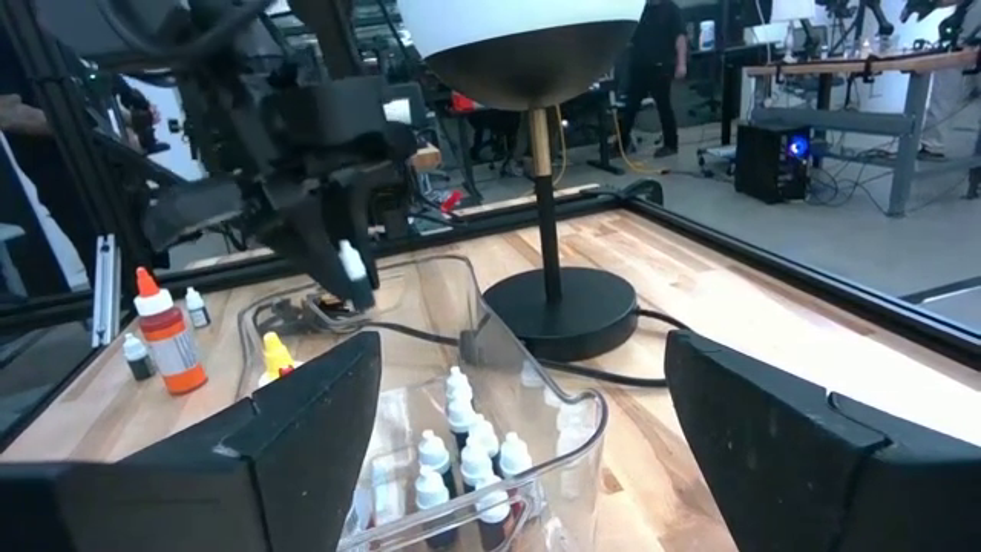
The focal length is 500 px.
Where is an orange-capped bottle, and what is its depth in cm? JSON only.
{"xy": [163, 341], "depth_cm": 44.1}
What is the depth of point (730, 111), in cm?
395.1
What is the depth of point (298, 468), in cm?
6.8
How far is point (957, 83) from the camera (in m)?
3.075
